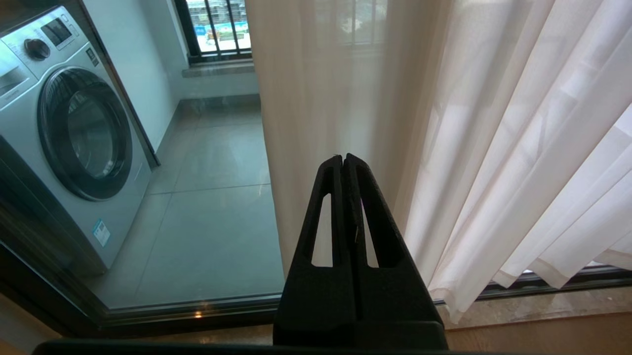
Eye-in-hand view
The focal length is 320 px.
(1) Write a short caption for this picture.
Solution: A washing machine seen through glass next to sheer curtains.
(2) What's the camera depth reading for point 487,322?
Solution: Roughly 96.7cm
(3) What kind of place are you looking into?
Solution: A tiled balcony or laundry area
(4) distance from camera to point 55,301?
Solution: Roughly 63.5cm
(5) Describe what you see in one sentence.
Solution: Beyond my black gripper, sheer pale curtains hang beside a glass door, and a front-loading washing machine stands on the tiled floor on the other side.
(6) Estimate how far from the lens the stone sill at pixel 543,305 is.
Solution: Roughly 100.5cm
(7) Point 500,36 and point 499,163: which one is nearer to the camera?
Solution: Point 500,36
